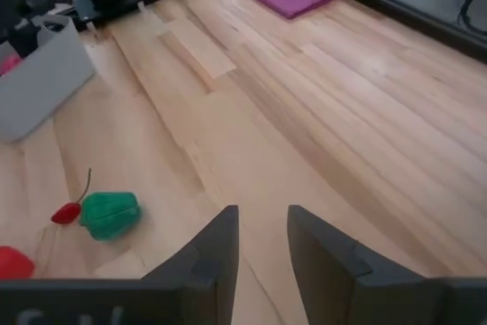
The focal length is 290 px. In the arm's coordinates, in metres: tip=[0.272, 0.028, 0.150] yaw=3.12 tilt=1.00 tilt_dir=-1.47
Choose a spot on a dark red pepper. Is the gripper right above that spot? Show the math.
Dark red pepper: at (66, 215)
Where the gripper would land: (289, 303)
Gap right in the picture ≈ -0.230 m
Gap up in the picture ≈ 0.090 m
Picture right, in the arm's axes = (cos(yaw), sin(yaw)) = (cos(3.12), sin(3.12)) = (-1.000, 0.022)
Picture up, in the arm's axes = (-sin(yaw), cos(yaw)) = (-0.022, -1.000)
Move = gap right × picture right + gap up × picture up = -0.230 × (-1.000, 0.022) + 0.090 × (-0.022, -1.000) = (0.228, -0.095) m
Target = tip + move = (0.272, 0.028) + (0.228, -0.095) = (0.500, -0.067) m
Distance to move = √(0.228² + (-0.095)²) = 0.247 m
Lined up (within 0.02 m)? 0.247 ≥ 0.02, so no
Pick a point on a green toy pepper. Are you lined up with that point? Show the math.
Green toy pepper: at (110, 208)
Where the gripper would land: (289, 303)
Gap right in the picture ≈ -0.160 m
Gap up in the picture ≈ 0.081 m
Picture right, in the arm's axes = (cos(yaw), sin(yaw)) = (cos(3.12), sin(3.12)) = (-1.000, 0.022)
Picture up, in the arm's axes = (-sin(yaw), cos(yaw)) = (-0.022, -1.000)
Move = gap right × picture right + gap up × picture up = -0.160 × (-1.000, 0.022) + 0.081 × (-0.022, -1.000) = (0.158, -0.085) m
Target = tip + move = (0.272, 0.028) + (0.158, -0.085) = (0.430, -0.057) m
Distance to move = √(0.158² + (-0.085)²) = 0.179 m
Lined up (within 0.02 m)? 0.179 ≥ 0.02, so no
